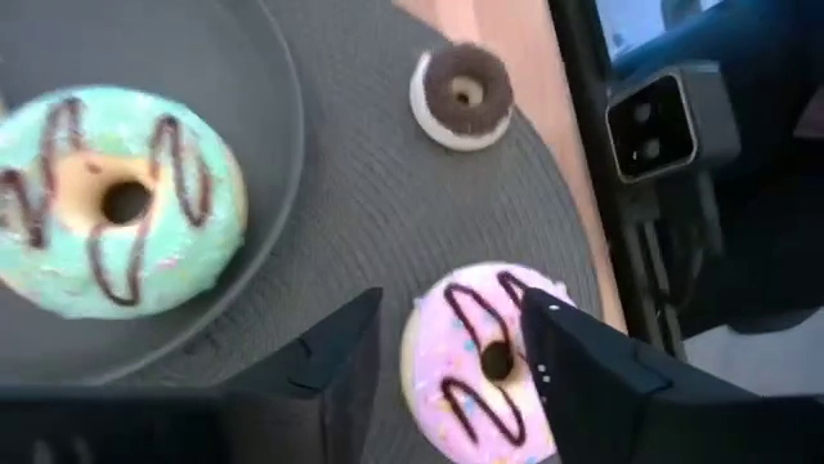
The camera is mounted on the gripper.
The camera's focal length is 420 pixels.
If the screen darkens row by row starting at the top, which of the small chocolate donut near 462,94 or the pink donut near 483,364 goes dark first?
The small chocolate donut.
Which is safer from a crop that removes the bottom part of the photo, the pink donut near 483,364 or the small chocolate donut near 462,94?
The small chocolate donut.
